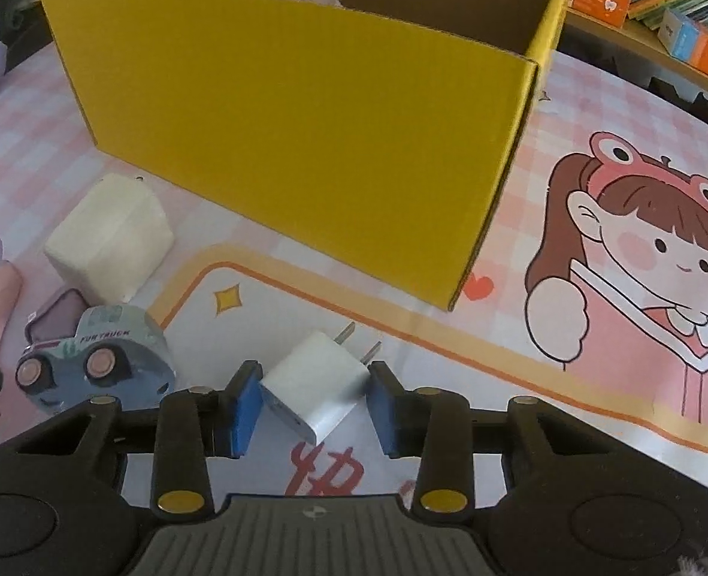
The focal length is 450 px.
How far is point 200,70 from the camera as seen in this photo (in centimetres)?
14.8

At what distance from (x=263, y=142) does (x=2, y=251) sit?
174 mm

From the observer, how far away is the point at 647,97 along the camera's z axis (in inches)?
12.92

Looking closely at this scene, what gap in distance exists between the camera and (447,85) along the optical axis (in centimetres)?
11.0

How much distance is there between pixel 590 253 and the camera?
0.217 m

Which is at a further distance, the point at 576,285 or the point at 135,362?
the point at 576,285

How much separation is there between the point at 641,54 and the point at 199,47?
1.382 ft

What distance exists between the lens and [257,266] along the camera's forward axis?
0.662ft

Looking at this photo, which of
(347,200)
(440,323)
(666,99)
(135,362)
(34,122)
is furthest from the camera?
(666,99)

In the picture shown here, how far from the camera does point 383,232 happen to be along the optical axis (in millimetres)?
173

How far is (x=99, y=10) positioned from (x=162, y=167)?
0.312 feet

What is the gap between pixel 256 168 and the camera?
18.0cm

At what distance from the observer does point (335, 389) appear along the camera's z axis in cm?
13.4

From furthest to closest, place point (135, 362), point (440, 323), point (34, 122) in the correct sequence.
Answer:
point (34, 122) → point (440, 323) → point (135, 362)

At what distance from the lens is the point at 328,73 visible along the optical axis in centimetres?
12.5

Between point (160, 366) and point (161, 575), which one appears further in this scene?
point (160, 366)

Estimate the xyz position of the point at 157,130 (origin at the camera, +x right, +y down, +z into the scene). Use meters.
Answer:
(-0.096, -0.077, 0.195)

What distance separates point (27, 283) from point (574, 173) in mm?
325

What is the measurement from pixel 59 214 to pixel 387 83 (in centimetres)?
20.5

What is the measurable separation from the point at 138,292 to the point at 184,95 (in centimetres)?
9.2

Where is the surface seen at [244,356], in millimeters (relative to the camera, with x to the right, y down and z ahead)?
(-44, 28, 177)

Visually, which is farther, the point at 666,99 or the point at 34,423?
the point at 666,99

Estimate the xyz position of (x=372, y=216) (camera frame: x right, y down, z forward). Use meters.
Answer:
(0.007, -0.027, 0.169)
